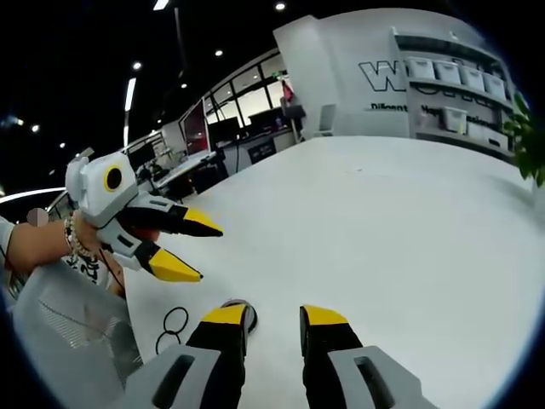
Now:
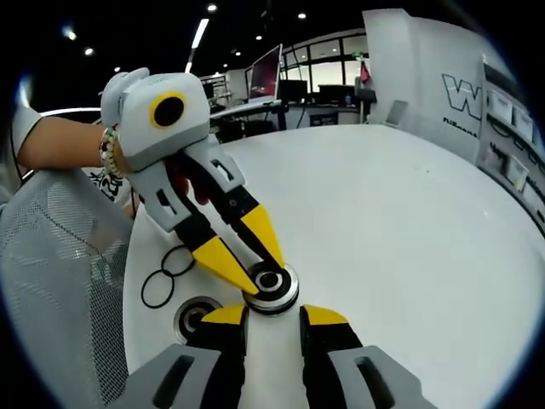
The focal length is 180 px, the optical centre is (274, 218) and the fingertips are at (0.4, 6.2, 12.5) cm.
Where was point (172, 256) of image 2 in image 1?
[170, 317]
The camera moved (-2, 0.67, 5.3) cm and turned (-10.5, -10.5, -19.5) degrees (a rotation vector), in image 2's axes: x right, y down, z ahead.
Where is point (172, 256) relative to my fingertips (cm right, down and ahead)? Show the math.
Same point in image 1: (170, 317)
Lens distortion: too large to triangulate
Estimated depth ~ 17.2 cm
Right of the camera ~ -11.2 cm
Down from the camera ~ 4.2 cm
From the fingertips = (right, down, depth) - fingertips = (-11.2, 4.2, 17.2) - (0.4, 6.2, 12.5) = (-11.6, -2.0, 4.7) cm
Between the fingers? no
